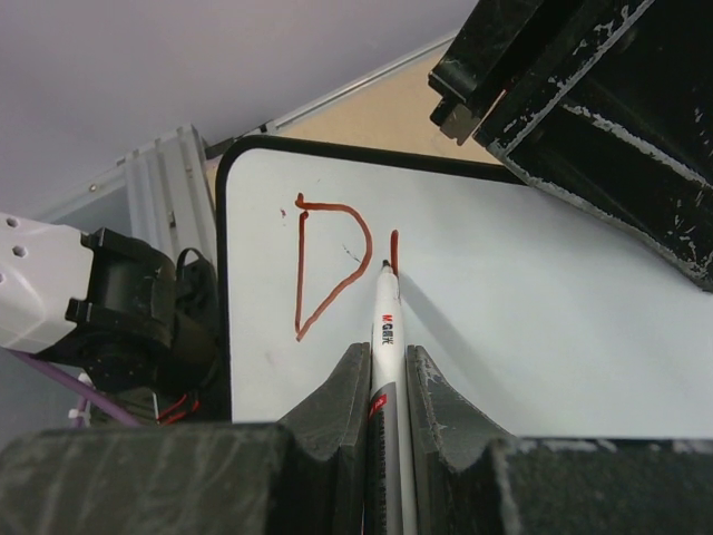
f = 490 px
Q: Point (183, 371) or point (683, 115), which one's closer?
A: Point (683, 115).
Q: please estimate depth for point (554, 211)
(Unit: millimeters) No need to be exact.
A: 155 millimeters.
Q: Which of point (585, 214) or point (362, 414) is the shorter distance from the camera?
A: Point (362, 414).
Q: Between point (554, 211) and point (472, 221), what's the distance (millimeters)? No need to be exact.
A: 28 millimeters.
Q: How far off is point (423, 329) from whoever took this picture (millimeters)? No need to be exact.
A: 186 millimeters.
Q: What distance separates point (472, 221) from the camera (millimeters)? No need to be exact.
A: 169 millimeters.
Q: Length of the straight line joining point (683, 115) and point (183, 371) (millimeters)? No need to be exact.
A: 354 millimeters.
